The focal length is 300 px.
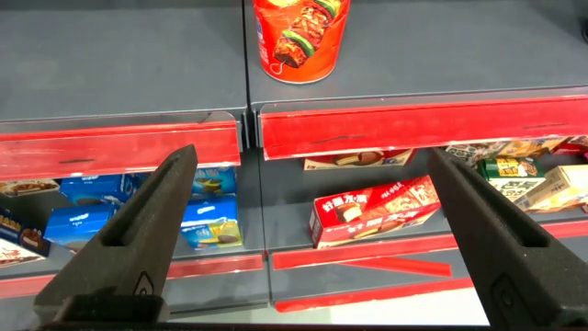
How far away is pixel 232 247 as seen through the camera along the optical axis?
577mm

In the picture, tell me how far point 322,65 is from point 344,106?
3.7cm

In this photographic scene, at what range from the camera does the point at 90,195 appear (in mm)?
508

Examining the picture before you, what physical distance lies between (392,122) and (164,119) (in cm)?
18.7

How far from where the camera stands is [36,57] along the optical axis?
25.9cm

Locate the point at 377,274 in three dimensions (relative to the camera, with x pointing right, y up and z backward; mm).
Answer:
(256, -336, -909)

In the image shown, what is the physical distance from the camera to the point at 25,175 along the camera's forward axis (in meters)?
0.236

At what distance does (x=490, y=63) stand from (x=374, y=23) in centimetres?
11.4

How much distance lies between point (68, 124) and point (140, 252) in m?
0.212

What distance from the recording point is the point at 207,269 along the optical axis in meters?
0.580

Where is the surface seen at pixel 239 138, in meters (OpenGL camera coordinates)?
(-0.043, 0.020, -0.246)

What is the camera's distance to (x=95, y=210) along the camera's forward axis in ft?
1.545

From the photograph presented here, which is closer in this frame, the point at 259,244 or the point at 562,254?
the point at 562,254

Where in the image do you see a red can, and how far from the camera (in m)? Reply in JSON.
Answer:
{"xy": [299, 37], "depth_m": 0.218}

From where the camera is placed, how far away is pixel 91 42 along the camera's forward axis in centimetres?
27.2

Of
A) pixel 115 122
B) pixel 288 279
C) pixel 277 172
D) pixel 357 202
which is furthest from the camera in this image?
pixel 288 279

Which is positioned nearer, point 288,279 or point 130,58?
point 130,58

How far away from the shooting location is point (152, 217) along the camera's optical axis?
8.2cm
